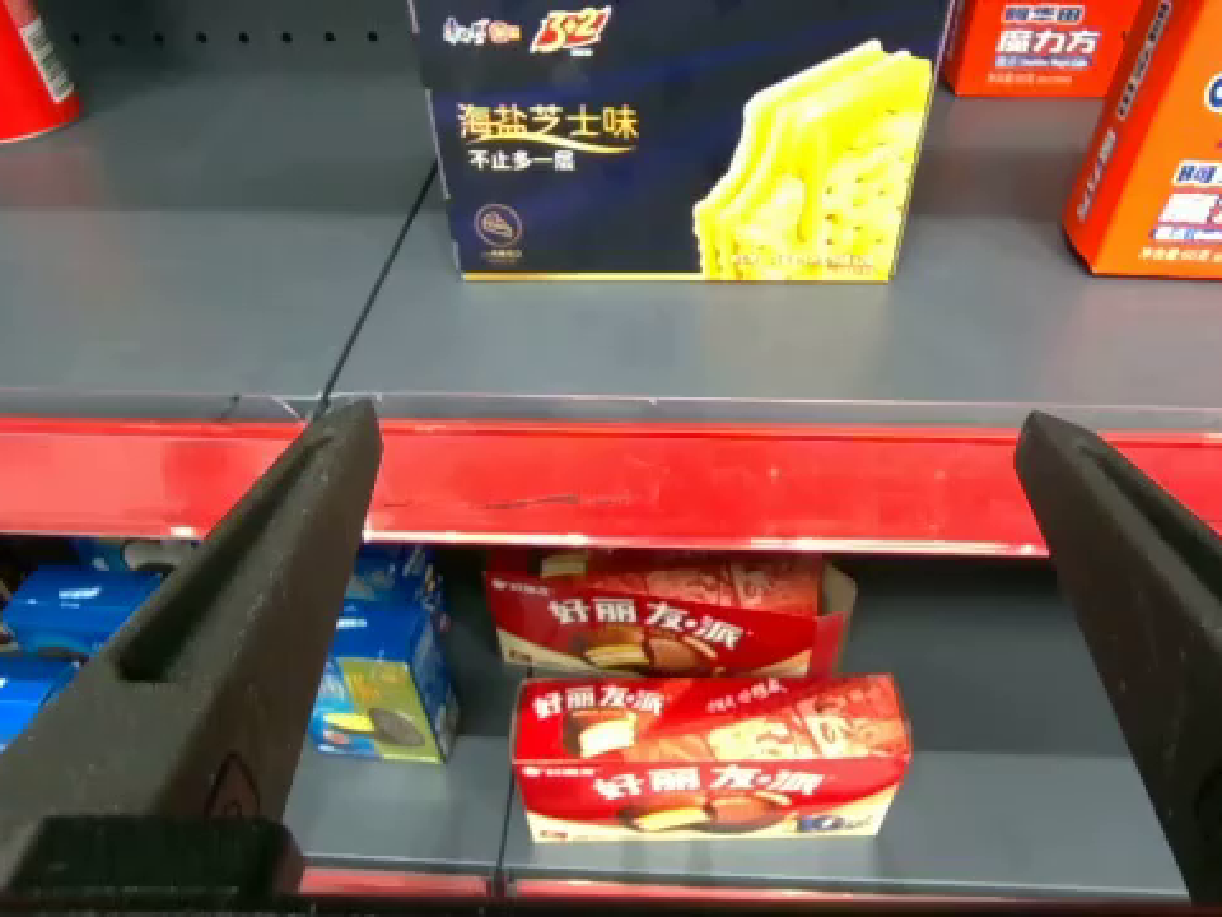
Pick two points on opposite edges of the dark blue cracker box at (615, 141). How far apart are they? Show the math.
True span: about 16.9 cm
Edges: (434, 141), (920, 141)
Span in pixels = 920 - 434 = 486 px
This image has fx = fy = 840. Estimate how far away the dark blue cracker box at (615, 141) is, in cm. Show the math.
Distance = focal length * true span / span in pixels = 840 * 16.9 / 486 = 29.2 cm
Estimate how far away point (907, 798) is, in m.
0.596
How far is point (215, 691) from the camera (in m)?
0.074
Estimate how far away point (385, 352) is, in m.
0.295
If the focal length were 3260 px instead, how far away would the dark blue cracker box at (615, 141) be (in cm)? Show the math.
Distance = focal length * true span / span in pixels = 3260 * 16.9 / 486 = 113.4 cm
